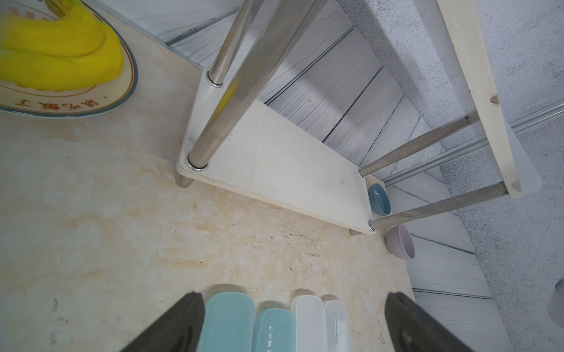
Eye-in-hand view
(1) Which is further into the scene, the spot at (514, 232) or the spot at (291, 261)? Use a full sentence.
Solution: Seen from the camera, of the spot at (514, 232) and the spot at (291, 261) the further one is the spot at (514, 232).
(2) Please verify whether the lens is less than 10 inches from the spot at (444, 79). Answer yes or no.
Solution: no
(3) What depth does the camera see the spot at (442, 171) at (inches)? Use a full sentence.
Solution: The distance between the lens and the spot at (442, 171) is 30.9 inches.
